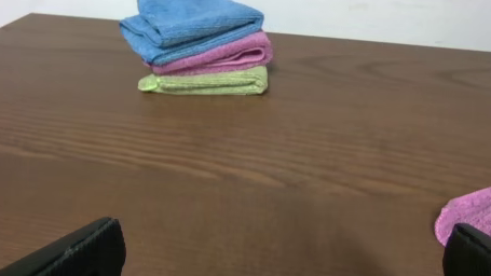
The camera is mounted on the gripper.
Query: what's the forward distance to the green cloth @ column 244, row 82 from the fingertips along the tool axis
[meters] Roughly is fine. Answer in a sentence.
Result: For the fingertips to be even with the green cloth @ column 244, row 82, the arm must advance 0.33 meters.
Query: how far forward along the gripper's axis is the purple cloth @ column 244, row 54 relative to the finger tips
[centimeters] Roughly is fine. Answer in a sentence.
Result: Measured along the approach axis, the fingertips are short of the purple cloth @ column 244, row 54 by 37 centimeters.
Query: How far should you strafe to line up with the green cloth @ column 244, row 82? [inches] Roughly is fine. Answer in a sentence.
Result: The left-right offset of the green cloth @ column 244, row 82 with respect to the end effector is 2 inches to the left.
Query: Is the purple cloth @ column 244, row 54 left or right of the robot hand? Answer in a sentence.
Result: Horizontally, the purple cloth @ column 244, row 54 is offset from the gripper to the left.
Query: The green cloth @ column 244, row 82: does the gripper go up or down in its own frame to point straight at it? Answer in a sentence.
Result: To aim directly at the green cloth @ column 244, row 82, the end effector must shift, in its own frame, down.
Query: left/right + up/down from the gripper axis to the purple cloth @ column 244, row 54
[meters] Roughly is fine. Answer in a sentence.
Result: Aligning the claw with the purple cloth @ column 244, row 54 in the tool frame takes 0.05 meters to the left and 0.06 meters down.
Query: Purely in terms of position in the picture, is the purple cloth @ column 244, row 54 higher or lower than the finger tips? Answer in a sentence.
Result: In the picture, the purple cloth @ column 244, row 54 appears higher than the finger tips.
